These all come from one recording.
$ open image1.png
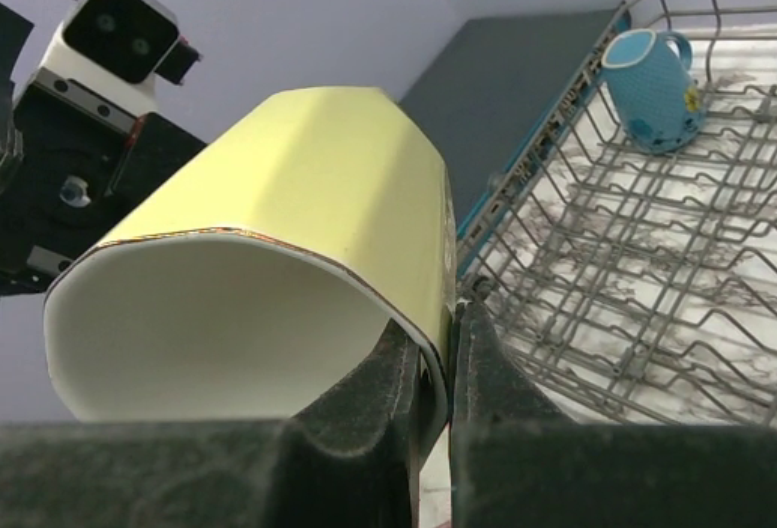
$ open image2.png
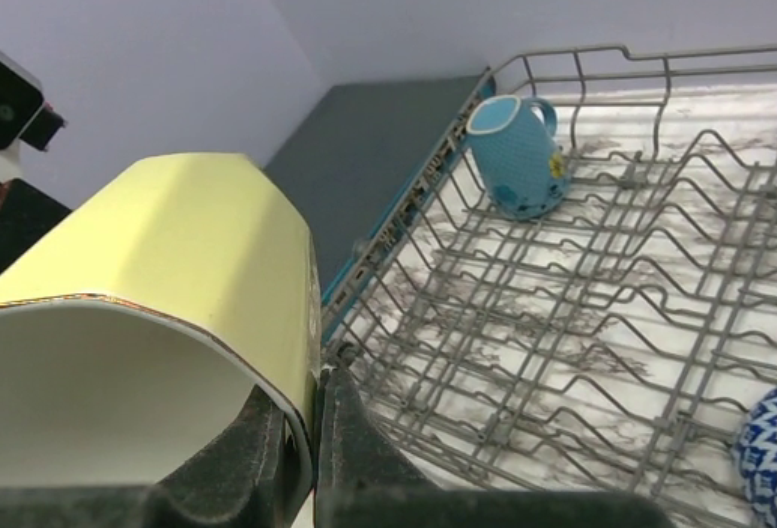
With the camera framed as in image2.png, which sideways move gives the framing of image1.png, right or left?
left
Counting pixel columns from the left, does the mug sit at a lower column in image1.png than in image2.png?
no
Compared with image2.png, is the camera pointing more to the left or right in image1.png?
left
